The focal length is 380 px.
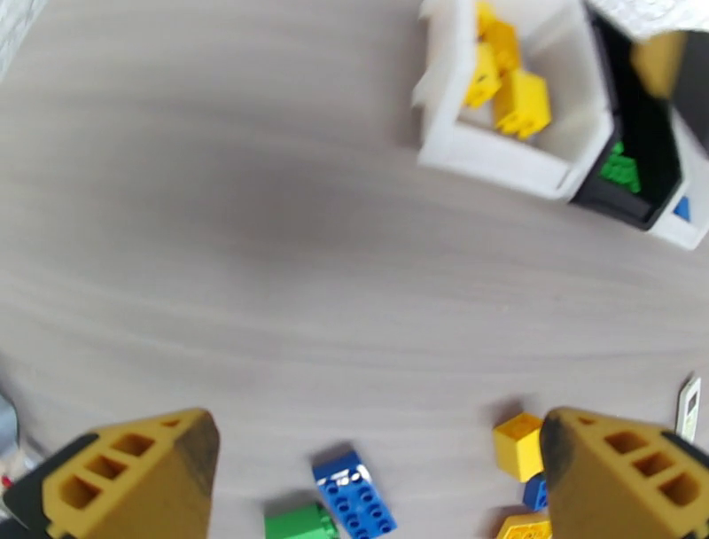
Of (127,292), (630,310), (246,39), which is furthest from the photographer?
(630,310)

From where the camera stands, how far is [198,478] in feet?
0.254

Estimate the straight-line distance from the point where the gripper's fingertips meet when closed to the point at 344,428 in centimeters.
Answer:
13.7

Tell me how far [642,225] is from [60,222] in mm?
457

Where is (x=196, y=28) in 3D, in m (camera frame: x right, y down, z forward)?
(-0.128, -0.168, 0.208)

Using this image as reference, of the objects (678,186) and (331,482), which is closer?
(331,482)

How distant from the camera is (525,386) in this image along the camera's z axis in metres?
0.250

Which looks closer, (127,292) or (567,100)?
(127,292)

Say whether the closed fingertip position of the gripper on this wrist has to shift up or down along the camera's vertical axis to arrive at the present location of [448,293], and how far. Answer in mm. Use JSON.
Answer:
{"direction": "up", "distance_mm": 25}

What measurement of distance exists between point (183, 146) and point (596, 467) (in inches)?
9.78

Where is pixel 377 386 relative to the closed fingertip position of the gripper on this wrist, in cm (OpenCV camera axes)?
(0.2, 3.1, 13.1)

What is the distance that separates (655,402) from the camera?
30.1 cm

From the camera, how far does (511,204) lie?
259 mm

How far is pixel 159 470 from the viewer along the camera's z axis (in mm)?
61

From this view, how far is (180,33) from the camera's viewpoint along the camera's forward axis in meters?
0.205

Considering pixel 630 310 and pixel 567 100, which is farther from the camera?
pixel 630 310

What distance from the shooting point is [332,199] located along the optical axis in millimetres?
225

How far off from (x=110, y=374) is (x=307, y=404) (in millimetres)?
129

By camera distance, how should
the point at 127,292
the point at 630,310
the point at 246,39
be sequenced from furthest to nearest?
the point at 630,310 > the point at 246,39 > the point at 127,292

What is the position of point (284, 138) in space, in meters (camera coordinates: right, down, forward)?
(-0.054, -0.074, 0.220)

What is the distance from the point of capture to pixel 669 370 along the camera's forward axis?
31.3 centimetres

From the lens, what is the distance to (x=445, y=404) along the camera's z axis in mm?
232

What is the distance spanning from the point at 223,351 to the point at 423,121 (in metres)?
0.198

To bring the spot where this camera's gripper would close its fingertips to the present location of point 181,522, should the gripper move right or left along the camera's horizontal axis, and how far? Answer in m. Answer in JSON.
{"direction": "left", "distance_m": 0.050}

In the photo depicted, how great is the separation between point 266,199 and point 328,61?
0.358ft

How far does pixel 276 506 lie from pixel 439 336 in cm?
16.0

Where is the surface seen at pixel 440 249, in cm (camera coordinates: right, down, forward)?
(4.6, -0.6, 24.0)
